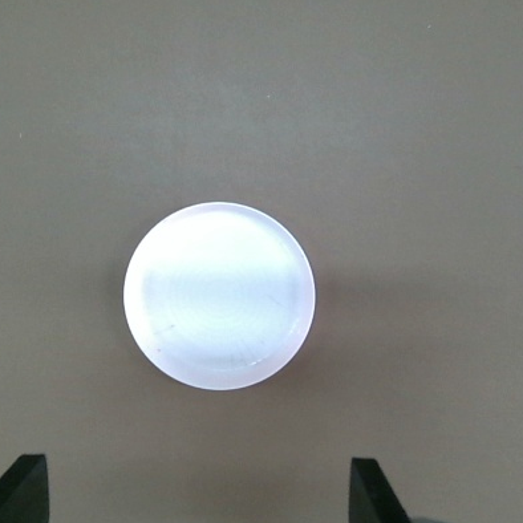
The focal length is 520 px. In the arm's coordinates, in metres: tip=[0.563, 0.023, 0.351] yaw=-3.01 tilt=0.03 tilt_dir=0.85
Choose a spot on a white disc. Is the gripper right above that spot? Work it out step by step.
White disc: at (218, 291)
Going straight down, the gripper lands at: (232, 295)
Error right in the image ≈ -0.013 m
Error up in the image ≈ 0.005 m
Image right, in the arm's axes = (cos(yaw), sin(yaw)) = (cos(-3.01), sin(-3.01)) = (-0.991, -0.131)
Image up, in the arm's axes = (-sin(yaw), cos(yaw)) = (0.131, -0.991)
Move = error right · image right + error up · image up = -0.013 · (-0.991, -0.131) + 0.005 · (0.131, -0.991) = (0.014, -0.003) m
Target = tip + move = (0.563, 0.023) + (0.014, -0.003) = (0.577, 0.020) m
Length of the move = √(0.014² + (-0.003)²) = 0.014 m
Lined up (within 0.02 m)? 0.014 < 0.02, so yes
